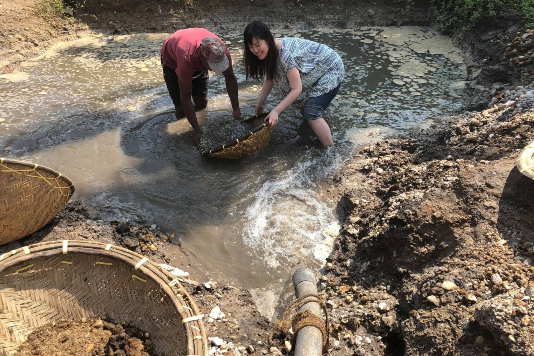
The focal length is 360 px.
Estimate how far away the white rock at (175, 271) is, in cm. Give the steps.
Opposite edges: (158, 264), (189, 278)
Actual size ~ 24.4 cm
Size in the image = sqrt((189 - 158)**2 + (278 - 264)**2) = 34 px
Distance = focal length * actual size / size in the image = 360 * 24.4 / 34 = 258.4 cm
